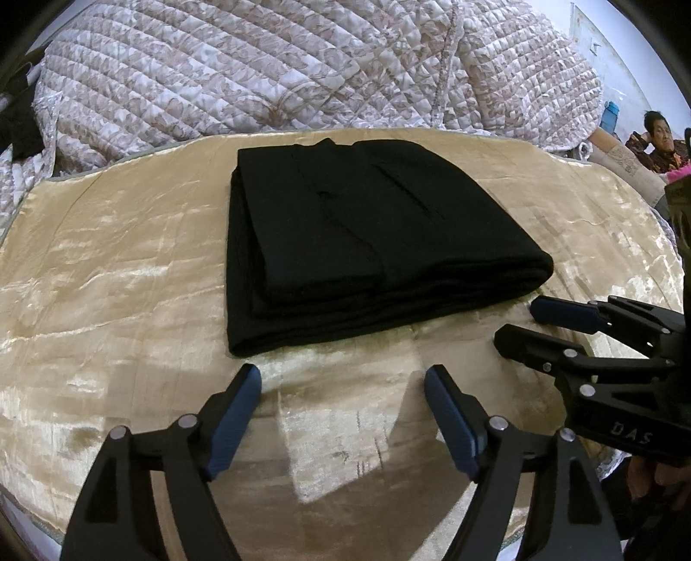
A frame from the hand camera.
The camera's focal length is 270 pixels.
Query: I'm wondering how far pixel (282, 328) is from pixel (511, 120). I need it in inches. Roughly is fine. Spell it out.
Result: Twenty-six inches.
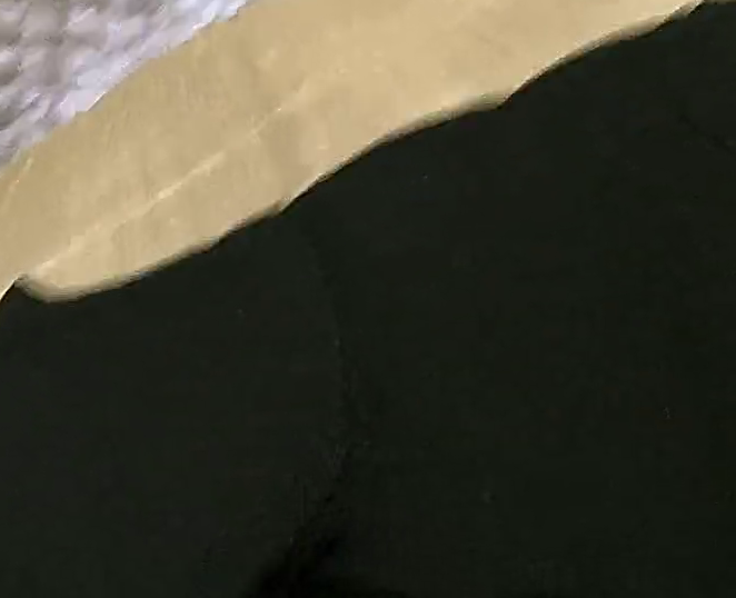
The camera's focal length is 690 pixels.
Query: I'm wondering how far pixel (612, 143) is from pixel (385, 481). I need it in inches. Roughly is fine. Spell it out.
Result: Four inches.
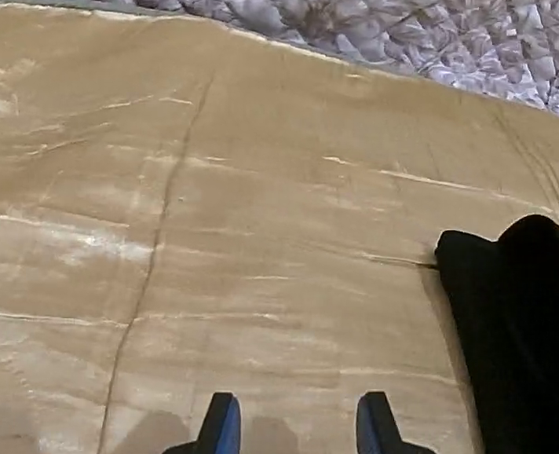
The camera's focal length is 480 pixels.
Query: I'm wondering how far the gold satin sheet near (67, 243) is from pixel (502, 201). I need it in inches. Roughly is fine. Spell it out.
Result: Ten inches.
